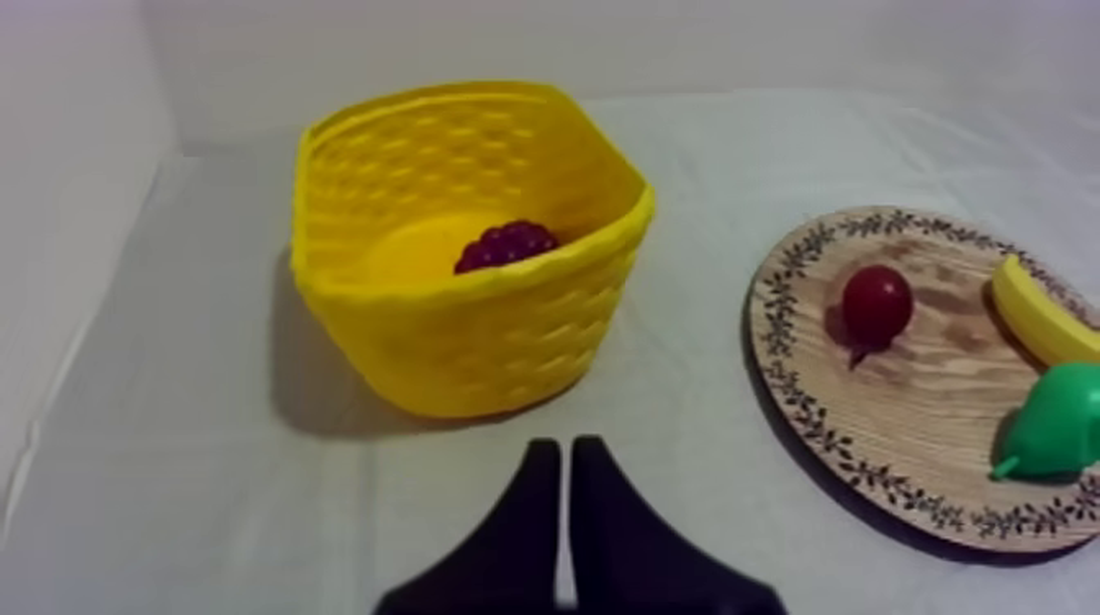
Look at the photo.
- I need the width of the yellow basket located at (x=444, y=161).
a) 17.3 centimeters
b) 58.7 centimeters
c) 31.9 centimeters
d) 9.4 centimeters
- a
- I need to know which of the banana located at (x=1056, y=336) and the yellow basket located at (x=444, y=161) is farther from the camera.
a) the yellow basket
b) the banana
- a
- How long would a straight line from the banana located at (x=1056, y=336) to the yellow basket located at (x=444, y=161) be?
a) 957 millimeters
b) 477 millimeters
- b
